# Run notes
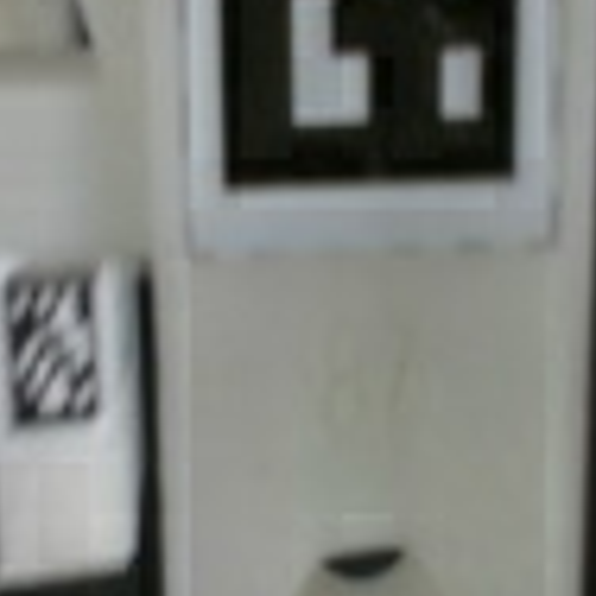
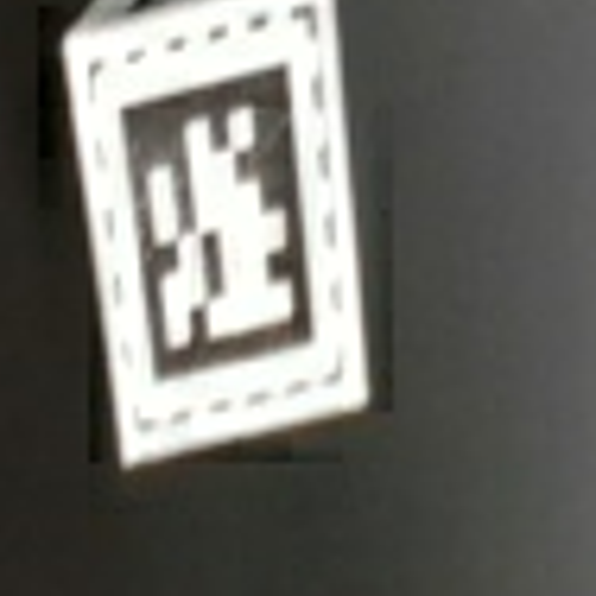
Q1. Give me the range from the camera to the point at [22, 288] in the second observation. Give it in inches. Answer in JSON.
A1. {"value_in": 6.0}

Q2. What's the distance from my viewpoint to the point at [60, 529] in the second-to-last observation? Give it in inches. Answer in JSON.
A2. {"value_in": 8.9}

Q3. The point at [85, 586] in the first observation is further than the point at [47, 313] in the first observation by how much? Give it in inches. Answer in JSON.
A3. {"value_in": 1.7}

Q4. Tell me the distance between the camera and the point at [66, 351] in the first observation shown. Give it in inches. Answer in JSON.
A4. {"value_in": 8.7}

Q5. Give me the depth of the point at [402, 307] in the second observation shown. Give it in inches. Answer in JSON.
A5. {"value_in": 6.0}

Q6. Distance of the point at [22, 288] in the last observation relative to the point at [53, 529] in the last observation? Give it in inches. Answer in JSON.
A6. {"value_in": 0.9}

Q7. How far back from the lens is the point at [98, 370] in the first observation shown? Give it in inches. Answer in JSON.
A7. {"value_in": 8.7}

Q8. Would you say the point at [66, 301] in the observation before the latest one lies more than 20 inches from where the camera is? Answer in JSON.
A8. {"value": false}

